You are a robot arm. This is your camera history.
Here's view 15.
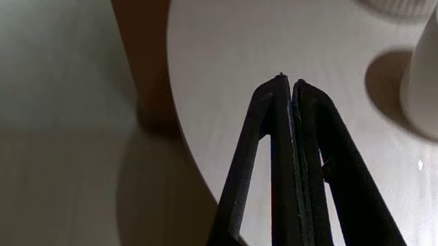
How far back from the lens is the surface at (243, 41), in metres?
The surface at (243, 41) lies at roughly 0.41 metres from the camera.
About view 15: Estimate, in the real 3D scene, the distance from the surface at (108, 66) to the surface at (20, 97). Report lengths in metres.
The surface at (108, 66) and the surface at (20, 97) are 0.22 metres apart.
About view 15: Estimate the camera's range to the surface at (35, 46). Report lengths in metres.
The camera is separated from the surface at (35, 46) by 1.31 metres.
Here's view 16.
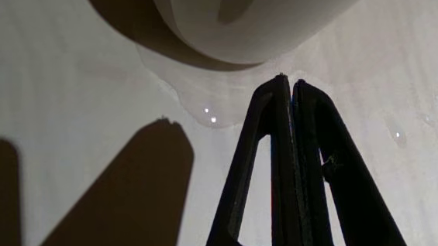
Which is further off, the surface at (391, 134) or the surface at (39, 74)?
Comparing how far the surface at (391, 134) and the surface at (39, 74) are from the camera, the farther is the surface at (391, 134).
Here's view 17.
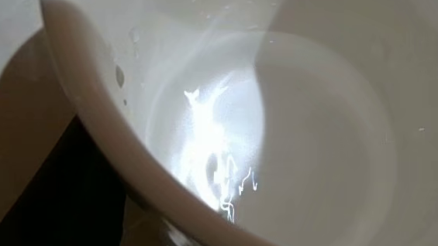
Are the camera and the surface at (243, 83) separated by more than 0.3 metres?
no
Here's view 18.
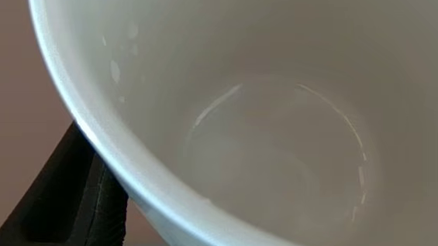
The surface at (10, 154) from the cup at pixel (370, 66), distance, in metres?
The surface at (10, 154) and the cup at pixel (370, 66) sit about 0.32 metres from each other.
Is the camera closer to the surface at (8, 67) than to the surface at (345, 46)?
no
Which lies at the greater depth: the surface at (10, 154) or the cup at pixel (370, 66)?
Looking at the surface at (10, 154) and the cup at pixel (370, 66), the one further back is the surface at (10, 154).
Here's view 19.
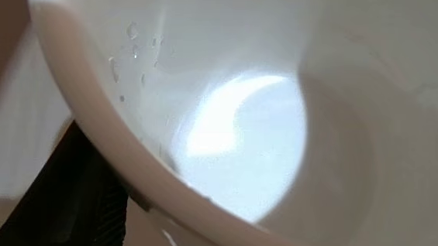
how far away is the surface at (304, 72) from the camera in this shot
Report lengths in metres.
The surface at (304, 72) sits 0.14 metres from the camera.
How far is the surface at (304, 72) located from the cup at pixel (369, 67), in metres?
A straight line from the surface at (304, 72) to the cup at pixel (369, 67) would be 0.02 metres long.
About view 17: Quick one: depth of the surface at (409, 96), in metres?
Seen from the camera, the surface at (409, 96) lies at a depth of 0.14 metres.
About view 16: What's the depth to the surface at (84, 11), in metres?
In camera coordinates, the surface at (84, 11) has a depth of 0.20 metres.
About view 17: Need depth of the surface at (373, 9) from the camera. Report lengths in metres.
The range from the camera to the surface at (373, 9) is 0.13 metres.
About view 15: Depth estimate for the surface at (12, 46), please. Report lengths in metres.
In camera coordinates, the surface at (12, 46) has a depth of 1.31 metres.
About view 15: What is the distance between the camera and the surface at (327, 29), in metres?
The surface at (327, 29) sits 0.42 metres from the camera.
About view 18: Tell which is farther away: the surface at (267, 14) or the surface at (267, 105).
From the camera's viewpoint, the farther of the surface at (267, 14) and the surface at (267, 105) is the surface at (267, 105).
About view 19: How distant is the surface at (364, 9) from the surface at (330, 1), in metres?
Going straight from the surface at (330, 1) to the surface at (364, 9) covers 0.01 metres.
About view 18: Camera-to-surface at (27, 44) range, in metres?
In camera coordinates, the surface at (27, 44) has a depth of 0.33 metres.
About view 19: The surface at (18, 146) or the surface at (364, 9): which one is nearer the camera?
When the surface at (18, 146) and the surface at (364, 9) are compared by distance to the camera, the closer is the surface at (364, 9).
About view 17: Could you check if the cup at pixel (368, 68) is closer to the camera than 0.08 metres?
no
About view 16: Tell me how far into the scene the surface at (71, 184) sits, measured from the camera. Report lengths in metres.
Looking through the camera, the surface at (71, 184) is about 0.19 metres away.
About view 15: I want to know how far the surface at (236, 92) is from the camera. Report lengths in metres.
Relative to the camera, the surface at (236, 92) sits at a depth of 0.39 metres.
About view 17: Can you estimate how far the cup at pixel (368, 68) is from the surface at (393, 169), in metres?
Taking depth into account, the surface at (393, 169) and the cup at pixel (368, 68) are 0.03 metres apart.
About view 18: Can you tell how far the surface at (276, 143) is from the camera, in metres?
From where the picture was taken, the surface at (276, 143) is about 0.15 metres away.
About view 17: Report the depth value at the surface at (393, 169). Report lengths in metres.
The distance between the lens and the surface at (393, 169) is 0.14 metres.
